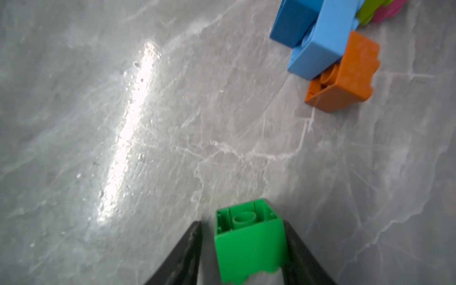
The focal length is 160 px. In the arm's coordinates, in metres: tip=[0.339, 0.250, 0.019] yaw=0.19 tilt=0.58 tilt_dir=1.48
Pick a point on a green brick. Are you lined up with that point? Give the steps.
Green brick: pixel (249, 246)
Going straight down, the gripper lands at: (236, 229)
Error right in the image ≈ 0.000 m
Error up in the image ≈ 0.006 m (as if seen from straight overhead; perspective puts the point's pixel below the landing spot)
Image right, in the arm's axes = (cos(yaw), sin(yaw)) = (cos(0.19), sin(0.19)) = (0.982, 0.189)
Image up, in the arm's axes = (-sin(yaw), cos(yaw)) = (-0.189, 0.982)
Move = error right × image right + error up × image up = 0.000 × (0.982, 0.189) + 0.006 × (-0.189, 0.982) = (-0.001, 0.006) m
Target = tip + move = (0.339, 0.250) + (-0.001, 0.006) = (0.338, 0.256) m
Length of the move = √((-0.001)² + 0.006²) = 0.006 m
Lined up (within 0.02 m)? 0.006 < 0.02, so yes
